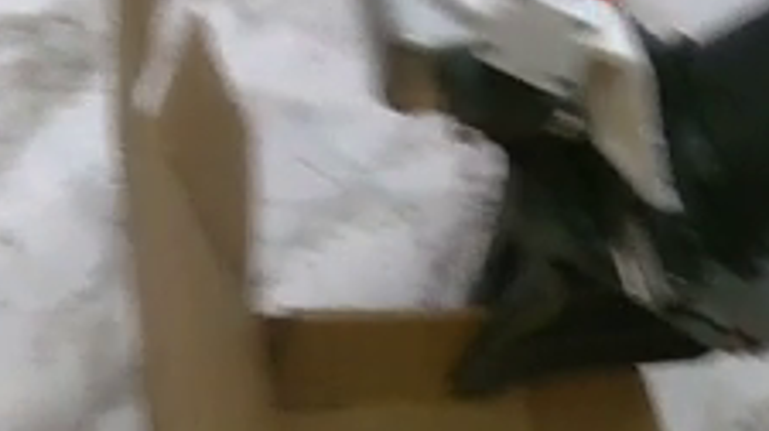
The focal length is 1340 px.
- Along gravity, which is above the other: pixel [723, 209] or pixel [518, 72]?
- Pixel [518, 72] is higher.
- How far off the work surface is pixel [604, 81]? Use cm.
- It's 17 cm up.
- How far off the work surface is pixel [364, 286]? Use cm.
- Its height is 0 cm.
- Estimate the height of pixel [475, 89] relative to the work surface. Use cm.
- It's 17 cm up.
